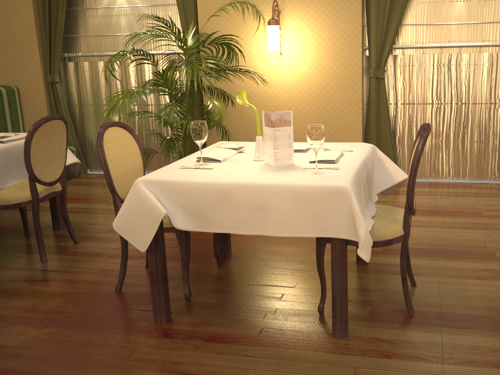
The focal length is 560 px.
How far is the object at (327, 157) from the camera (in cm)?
299.5
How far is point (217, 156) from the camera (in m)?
3.080
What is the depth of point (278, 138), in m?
2.793
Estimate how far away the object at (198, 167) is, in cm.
282.4
